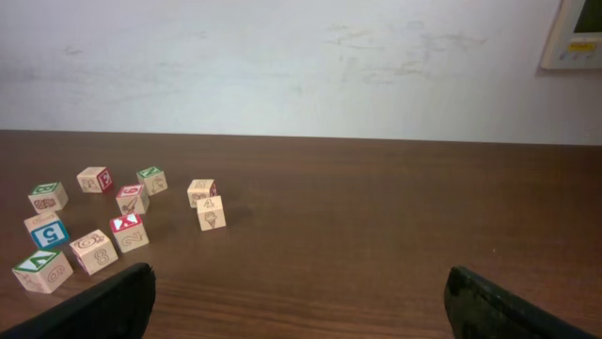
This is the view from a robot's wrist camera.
Q1. Tell me the distance from the camera to the surface at (65,213). Tell me briefly.
A1. Roughly 42.4 cm from the viewpoint.

Q2. In this image, is the surface at (276,24) over 100 cm away from the camera? True or false?
A2. False

Q3. Tell me how far into the scene the surface at (576,161) sits, measured from the camera. Tell me briefly.
A3. Somewhere near 52.1 cm.

